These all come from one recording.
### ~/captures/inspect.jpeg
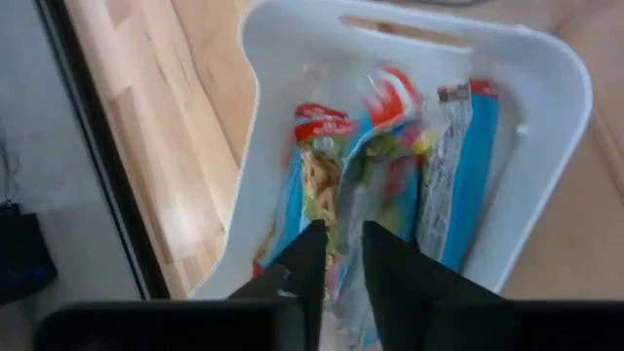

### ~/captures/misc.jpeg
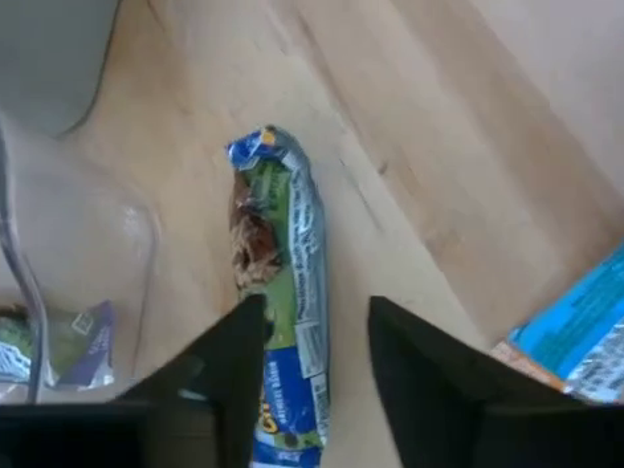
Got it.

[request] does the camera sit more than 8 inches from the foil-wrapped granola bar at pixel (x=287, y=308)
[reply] no
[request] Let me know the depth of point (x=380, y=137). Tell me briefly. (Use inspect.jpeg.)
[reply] The scene depth at point (x=380, y=137) is 6.7 inches.
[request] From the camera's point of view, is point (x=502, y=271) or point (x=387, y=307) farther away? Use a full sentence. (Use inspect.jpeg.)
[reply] Of the two, point (x=387, y=307) and point (x=502, y=271), the farther is point (x=502, y=271).
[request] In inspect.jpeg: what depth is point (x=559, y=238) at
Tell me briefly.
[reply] The scene depth at point (x=559, y=238) is 6.6 inches.
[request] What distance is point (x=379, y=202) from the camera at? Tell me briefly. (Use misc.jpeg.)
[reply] Point (x=379, y=202) sits 7.0 inches from the camera.
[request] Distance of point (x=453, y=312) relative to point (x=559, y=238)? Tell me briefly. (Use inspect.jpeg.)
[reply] The distance from point (x=559, y=238) to point (x=453, y=312) is 6.4 inches.
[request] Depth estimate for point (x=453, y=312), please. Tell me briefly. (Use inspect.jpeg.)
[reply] Point (x=453, y=312) has a depth from the camera of 1.9 inches.
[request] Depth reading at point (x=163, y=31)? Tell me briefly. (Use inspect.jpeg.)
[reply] The image puts point (x=163, y=31) at a depth of 10.9 inches.
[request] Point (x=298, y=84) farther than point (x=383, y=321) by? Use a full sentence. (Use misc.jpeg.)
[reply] The depth gap between point (x=383, y=321) and the farther point (x=298, y=84) is 3.6 inches.
